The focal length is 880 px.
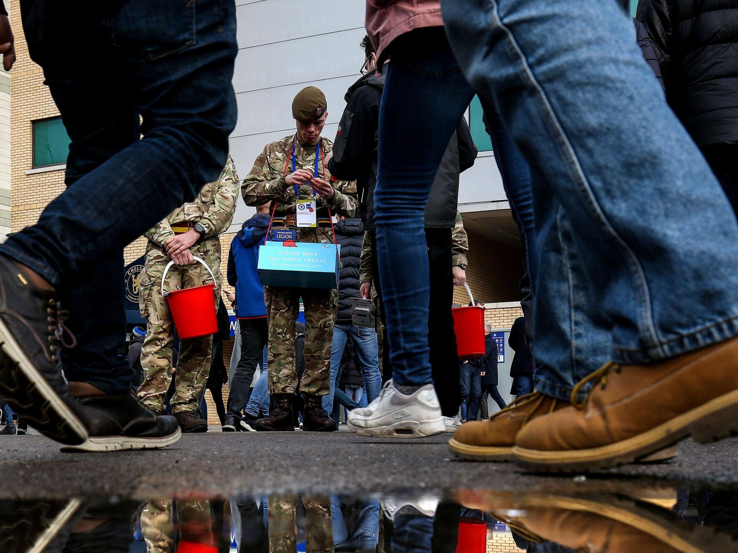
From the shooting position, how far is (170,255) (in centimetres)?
497

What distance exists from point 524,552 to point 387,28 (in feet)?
6.70

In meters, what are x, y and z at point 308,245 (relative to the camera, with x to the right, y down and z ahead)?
(-0.35, -0.18, 5.07)

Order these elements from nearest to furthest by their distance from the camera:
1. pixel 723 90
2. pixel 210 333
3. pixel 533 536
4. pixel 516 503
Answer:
pixel 533 536 → pixel 516 503 → pixel 723 90 → pixel 210 333

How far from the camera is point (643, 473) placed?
1.42m

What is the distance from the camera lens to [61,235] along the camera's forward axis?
1641mm

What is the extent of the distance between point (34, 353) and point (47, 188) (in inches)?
726

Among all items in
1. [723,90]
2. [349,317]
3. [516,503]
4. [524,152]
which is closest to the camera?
[516,503]

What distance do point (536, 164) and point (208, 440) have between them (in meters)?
1.94

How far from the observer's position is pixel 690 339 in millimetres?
1197

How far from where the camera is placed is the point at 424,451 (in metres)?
2.07

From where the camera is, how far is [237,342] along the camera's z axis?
27.1 feet

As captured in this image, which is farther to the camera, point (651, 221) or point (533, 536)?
point (651, 221)

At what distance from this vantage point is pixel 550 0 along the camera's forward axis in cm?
135

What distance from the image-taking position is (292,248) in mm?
5041

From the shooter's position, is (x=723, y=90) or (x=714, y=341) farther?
(x=723, y=90)

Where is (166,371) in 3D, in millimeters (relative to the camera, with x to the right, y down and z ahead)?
(-1147, 537, 4946)

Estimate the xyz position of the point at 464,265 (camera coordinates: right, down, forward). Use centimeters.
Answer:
(58, -7, 536)

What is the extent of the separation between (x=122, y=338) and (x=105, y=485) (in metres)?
0.96

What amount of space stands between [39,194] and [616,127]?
1919 cm

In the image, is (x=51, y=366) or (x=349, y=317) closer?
(x=51, y=366)

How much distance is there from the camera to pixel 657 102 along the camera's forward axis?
1.28 meters

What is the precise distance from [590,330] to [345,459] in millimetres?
520
